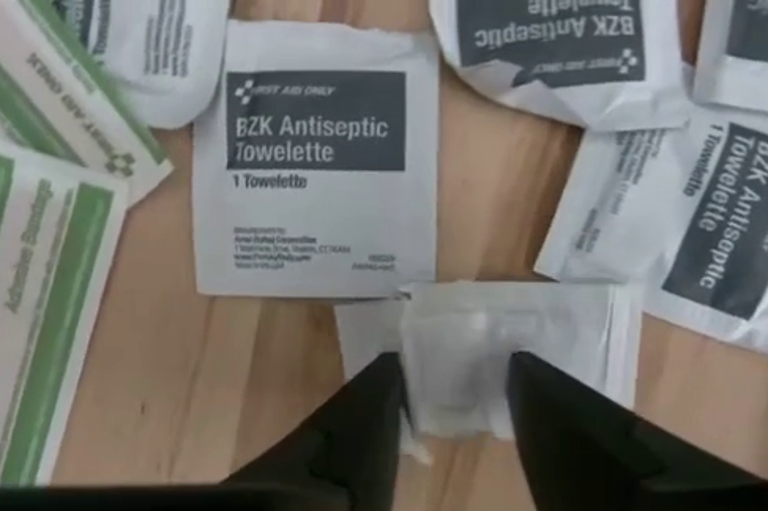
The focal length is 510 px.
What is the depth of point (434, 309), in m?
0.105
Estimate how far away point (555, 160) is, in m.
0.106
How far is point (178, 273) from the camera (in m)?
0.106
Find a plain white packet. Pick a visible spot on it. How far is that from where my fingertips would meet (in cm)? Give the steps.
Where the fingertips would meet: pixel (462, 373), depth ≈ 10.9 cm
Plain white packet: pixel (592, 341), depth ≈ 10.6 cm
Forward = object depth - fingertip depth = 10.6 - 10.9 = -0.3 cm
Right of the fingertips ≈ 2.7 cm
Down from the fingertips ≈ -0.7 cm
Straight-line distance = √(forward² + right² + down²) = √((-0.3)² + 2.7² + (-0.7)²) = 2.8 cm
